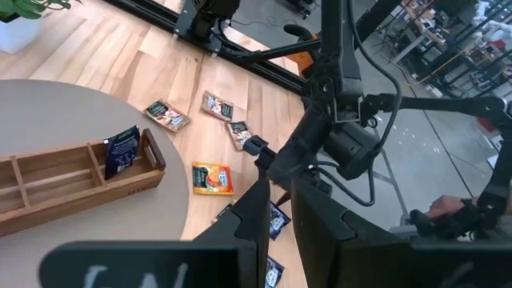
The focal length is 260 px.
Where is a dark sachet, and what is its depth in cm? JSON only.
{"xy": [122, 143], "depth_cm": 36.2}
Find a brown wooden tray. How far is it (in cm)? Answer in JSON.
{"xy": [54, 185], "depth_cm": 34.2}
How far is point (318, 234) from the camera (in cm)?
7.3
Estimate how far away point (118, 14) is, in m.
0.601
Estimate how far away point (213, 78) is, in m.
0.651
